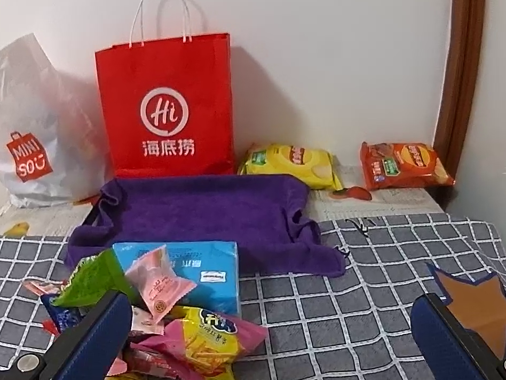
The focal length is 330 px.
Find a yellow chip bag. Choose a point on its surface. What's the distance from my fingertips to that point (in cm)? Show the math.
Where the fingertips would meet: at (275, 288), depth ≈ 12.9 cm
Yellow chip bag: at (311, 167), depth ≈ 61.1 cm
Forward = object depth - fingertip depth = 61.1 - 12.9 = 48.2 cm
Right of the fingertips ≈ 7.2 cm
Down from the fingertips ≈ -9.5 cm
Total distance = √(forward² + right² + down²) = √(48.2² + 7.2² + (-9.5)²) = 49.7 cm
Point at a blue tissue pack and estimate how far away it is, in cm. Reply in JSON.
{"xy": [210, 263], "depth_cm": 34.5}
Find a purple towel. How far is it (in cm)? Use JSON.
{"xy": [258, 212], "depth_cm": 52.9}
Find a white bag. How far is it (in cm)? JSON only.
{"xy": [41, 142], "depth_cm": 46.8}
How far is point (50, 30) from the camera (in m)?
0.492
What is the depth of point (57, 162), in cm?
49.2
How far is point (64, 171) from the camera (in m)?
0.509
